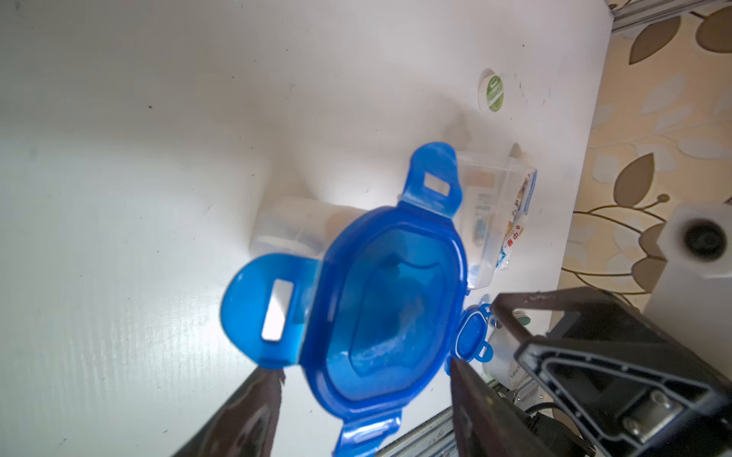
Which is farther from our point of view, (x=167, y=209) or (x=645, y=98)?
(x=645, y=98)

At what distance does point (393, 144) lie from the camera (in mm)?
265

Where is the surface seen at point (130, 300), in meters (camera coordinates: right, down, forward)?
(-0.154, 0.045, 0.168)

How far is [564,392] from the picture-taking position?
0.157 meters

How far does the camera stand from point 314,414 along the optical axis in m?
0.268

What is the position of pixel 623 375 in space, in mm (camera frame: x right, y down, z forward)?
(148, 79, 145)

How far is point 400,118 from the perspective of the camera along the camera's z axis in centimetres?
26.5

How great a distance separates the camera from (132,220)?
0.162 m

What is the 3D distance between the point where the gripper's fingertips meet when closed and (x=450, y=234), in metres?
0.064

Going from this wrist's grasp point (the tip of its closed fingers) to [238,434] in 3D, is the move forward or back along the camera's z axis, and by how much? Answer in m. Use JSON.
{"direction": "back", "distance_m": 0.030}

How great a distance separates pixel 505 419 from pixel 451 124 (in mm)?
301

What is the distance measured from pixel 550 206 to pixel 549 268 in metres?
0.137

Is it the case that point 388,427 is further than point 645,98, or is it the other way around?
point 645,98

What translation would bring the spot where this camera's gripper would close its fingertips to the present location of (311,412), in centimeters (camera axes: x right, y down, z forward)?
(-5.5, 13.1, 17.1)

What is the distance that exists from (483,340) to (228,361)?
395 millimetres

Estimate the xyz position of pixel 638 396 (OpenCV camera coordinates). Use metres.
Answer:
(0.159, 0.092, 0.147)

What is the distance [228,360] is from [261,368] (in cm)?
15.7

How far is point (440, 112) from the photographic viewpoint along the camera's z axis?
0.965 feet

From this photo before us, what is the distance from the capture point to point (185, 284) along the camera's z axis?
184 millimetres

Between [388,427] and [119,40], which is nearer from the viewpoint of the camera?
[388,427]

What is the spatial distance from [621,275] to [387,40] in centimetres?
70.9

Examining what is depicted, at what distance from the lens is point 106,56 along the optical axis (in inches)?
5.64

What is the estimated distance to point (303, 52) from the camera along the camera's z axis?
0.201 meters

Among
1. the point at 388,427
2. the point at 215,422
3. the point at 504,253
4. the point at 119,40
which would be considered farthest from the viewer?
the point at 504,253

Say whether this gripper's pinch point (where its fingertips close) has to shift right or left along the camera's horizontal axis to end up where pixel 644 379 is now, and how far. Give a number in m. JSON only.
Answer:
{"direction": "right", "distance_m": 0.156}

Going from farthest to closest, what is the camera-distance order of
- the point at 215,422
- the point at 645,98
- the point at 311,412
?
the point at 645,98 > the point at 311,412 > the point at 215,422

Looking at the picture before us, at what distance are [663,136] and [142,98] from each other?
2.790ft
